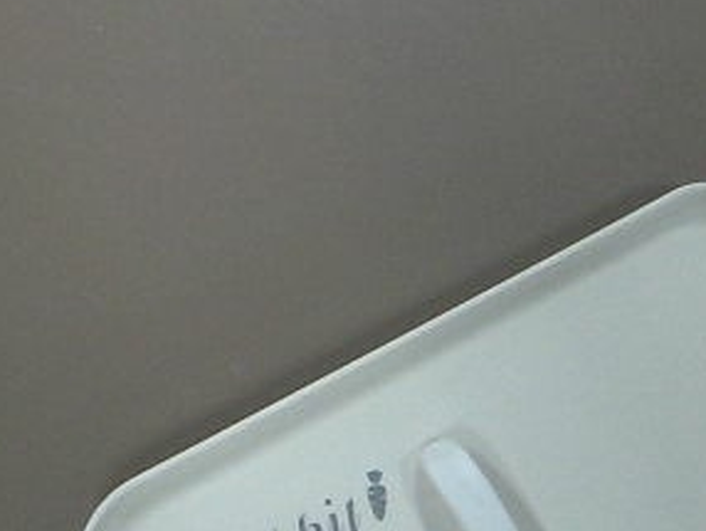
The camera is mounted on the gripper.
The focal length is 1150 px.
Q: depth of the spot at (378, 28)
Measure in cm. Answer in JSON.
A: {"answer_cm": 48.0}
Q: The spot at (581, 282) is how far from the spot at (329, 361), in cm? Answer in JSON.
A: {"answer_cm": 10.5}
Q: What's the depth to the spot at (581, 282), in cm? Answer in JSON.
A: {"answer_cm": 46.9}
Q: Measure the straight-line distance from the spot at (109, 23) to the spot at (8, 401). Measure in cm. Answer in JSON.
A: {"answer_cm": 15.7}
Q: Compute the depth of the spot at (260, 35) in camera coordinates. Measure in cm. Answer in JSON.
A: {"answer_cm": 46.8}
